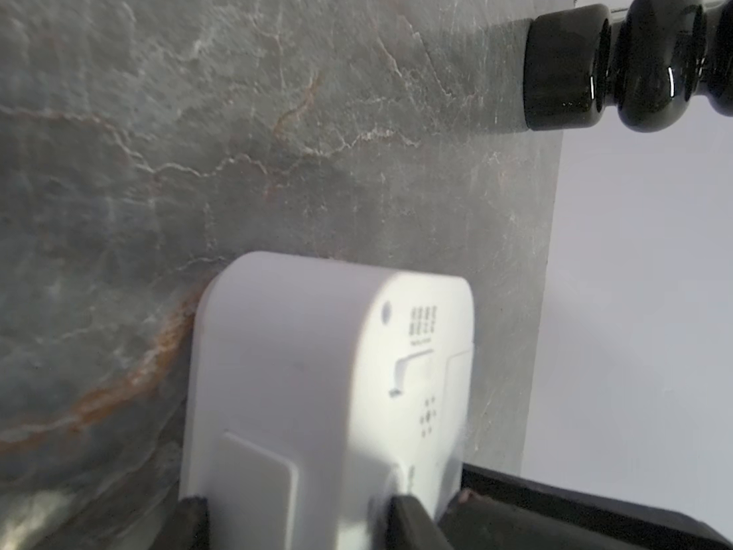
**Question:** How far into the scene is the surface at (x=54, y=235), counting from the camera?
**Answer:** Its depth is about 0.071 meters.

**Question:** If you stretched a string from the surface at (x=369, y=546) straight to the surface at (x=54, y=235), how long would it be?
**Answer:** About 0.081 meters, straight-line.

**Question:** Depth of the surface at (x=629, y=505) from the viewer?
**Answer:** 0.135 meters or so.

